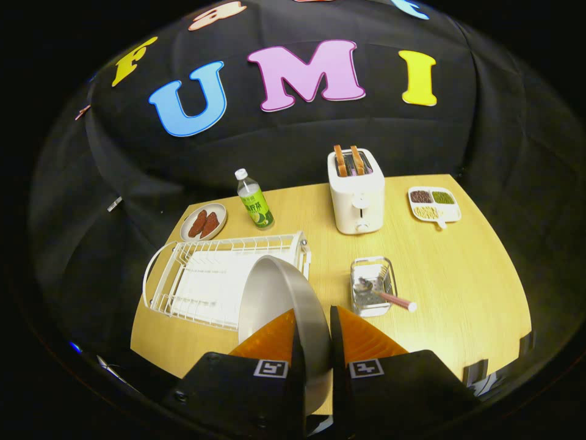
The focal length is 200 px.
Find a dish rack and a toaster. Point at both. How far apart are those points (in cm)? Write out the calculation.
Dish rack: pixel (198, 294), depth ≈ 41.2 cm
Toaster: pixel (358, 188), depth ≈ 38.9 cm
Offset across the image ≈ 47.9 cm
Depth offset = 41.2 - 38.9 = 2.3 cm
Total distance = √(offset across the image² + depth offset²) = √(47.9² + 2.3²) = 48.0 cm
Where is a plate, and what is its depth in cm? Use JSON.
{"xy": [217, 208], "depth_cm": 64.5}
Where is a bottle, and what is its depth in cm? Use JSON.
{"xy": [249, 191], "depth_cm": 45.5}
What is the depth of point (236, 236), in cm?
55.0
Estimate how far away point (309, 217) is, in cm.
56.1
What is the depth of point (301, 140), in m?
0.614
